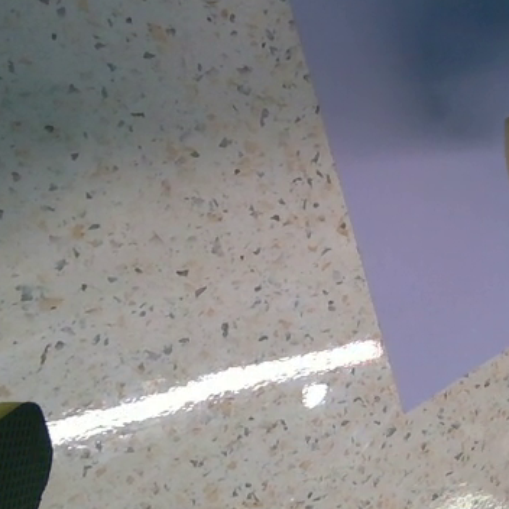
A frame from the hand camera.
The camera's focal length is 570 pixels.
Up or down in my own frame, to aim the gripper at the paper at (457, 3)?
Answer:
Up.
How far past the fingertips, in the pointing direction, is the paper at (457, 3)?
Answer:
Approx. 0.129 metres.
